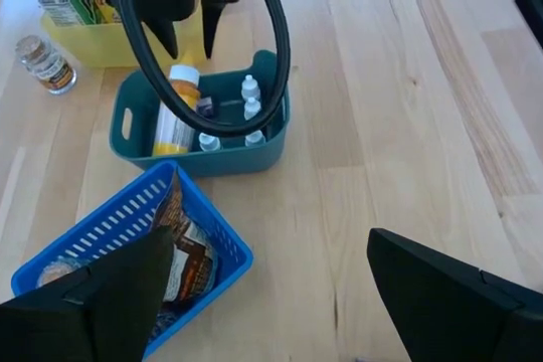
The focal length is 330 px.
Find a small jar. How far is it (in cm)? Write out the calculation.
Position in the image: (45, 63)
Opposite edges: (34, 75), (57, 51)
Size in pixels = √((57 - 34)² + (75 - 51)²) = 33 px
Physical size ≈ 3.8 cm
Distance = focal length × physical size / size in pixels = 330 × 3.8 / 33 = 38.0 cm
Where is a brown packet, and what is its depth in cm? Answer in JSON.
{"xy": [194, 264], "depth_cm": 24.1}
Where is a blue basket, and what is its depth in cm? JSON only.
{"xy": [117, 224], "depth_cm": 27.4}
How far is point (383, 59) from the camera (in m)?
0.341
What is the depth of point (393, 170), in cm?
28.8
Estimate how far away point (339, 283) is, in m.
0.257
